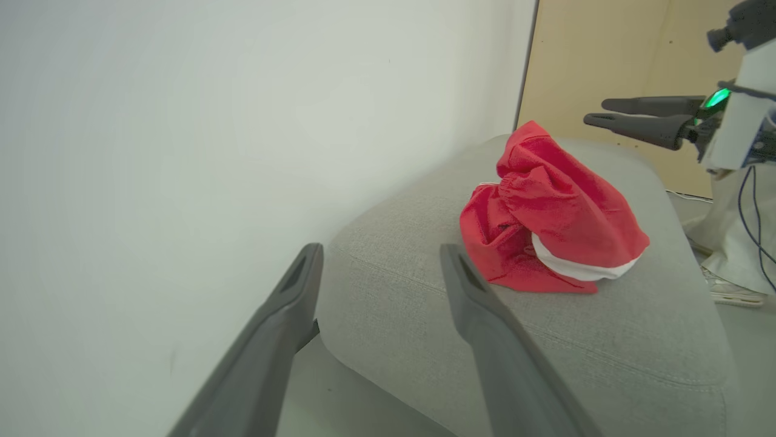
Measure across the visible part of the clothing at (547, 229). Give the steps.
Actual size ≈ 15.4 cm
Endpoints: (502, 285), (594, 173)
Size in pixels = √((594 − 502)² + (285 − 173)²) = 145 px
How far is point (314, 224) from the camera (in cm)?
58.9
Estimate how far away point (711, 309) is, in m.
0.31
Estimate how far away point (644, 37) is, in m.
1.21
